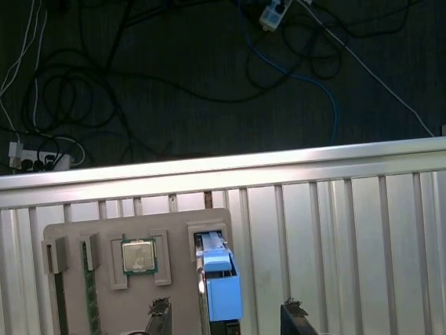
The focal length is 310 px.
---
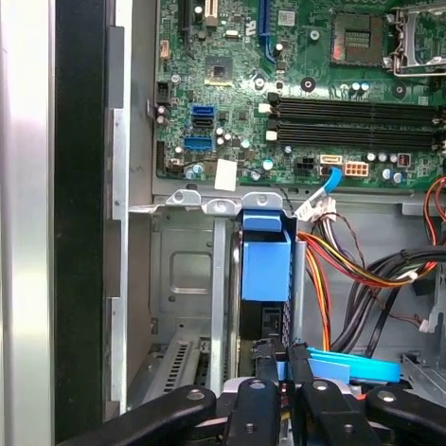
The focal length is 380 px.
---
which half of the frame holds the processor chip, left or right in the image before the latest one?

Left.

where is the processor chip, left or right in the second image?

Right.

